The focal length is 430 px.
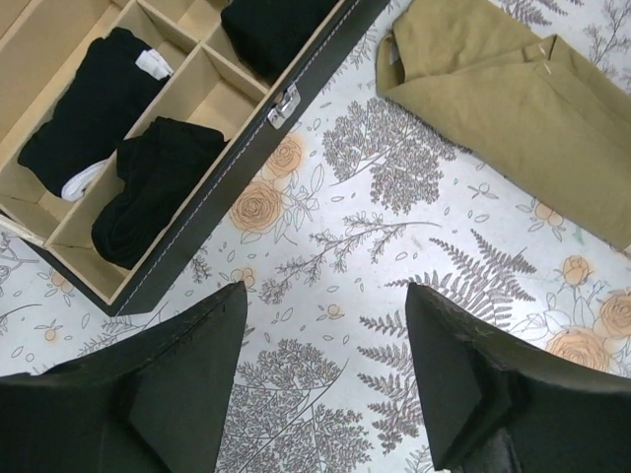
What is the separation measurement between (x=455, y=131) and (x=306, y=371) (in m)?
0.192

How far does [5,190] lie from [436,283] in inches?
11.64

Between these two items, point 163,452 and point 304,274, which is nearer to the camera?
point 163,452

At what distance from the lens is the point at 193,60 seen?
10.86 inches

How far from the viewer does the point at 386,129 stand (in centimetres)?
29.8

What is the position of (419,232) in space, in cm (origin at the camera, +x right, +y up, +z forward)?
(7.1, 0.3, 28.7)

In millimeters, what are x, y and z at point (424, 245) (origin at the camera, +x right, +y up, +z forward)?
(74, -6, 285)

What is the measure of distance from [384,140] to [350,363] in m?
0.155

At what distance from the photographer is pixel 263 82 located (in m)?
0.303

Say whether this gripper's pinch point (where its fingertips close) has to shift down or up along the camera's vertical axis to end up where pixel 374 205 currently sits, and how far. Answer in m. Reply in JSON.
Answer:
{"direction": "up", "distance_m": 0.042}

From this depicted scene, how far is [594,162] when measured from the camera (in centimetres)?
26.8

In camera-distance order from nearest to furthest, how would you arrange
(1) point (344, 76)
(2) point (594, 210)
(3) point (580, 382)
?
(3) point (580, 382) < (2) point (594, 210) < (1) point (344, 76)

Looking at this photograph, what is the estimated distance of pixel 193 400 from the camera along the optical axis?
9.8cm

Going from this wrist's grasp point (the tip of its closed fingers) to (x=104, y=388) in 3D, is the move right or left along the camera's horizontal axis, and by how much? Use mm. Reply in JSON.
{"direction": "left", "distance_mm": 32}

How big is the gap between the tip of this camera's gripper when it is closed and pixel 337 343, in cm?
14.7

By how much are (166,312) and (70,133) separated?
0.134 meters

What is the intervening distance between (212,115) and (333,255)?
13.6cm

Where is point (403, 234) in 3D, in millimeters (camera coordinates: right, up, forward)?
(61, 2, 288)

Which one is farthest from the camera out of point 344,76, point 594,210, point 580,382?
point 344,76

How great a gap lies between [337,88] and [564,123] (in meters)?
0.156

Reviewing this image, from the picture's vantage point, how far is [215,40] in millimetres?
277

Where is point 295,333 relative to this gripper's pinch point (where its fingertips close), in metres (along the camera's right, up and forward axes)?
(-0.016, -0.046, 0.142)

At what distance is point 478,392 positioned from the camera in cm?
7.6

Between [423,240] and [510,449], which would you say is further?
[423,240]

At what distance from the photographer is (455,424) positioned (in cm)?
9.0

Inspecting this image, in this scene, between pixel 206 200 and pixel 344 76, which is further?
pixel 344 76

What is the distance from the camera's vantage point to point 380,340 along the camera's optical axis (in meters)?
0.282
